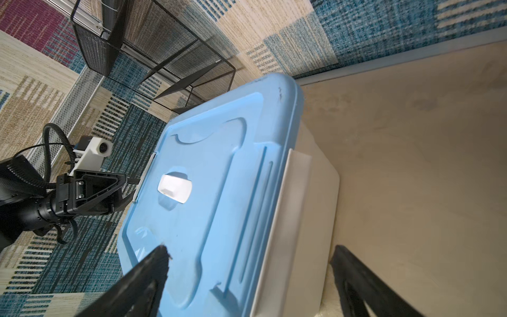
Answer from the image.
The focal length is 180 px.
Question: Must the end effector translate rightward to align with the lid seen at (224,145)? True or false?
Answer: False.

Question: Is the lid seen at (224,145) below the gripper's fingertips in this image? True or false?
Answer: False.

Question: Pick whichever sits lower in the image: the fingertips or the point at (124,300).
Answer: The point at (124,300).

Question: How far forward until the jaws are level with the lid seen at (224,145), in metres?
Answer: 0.100 m.

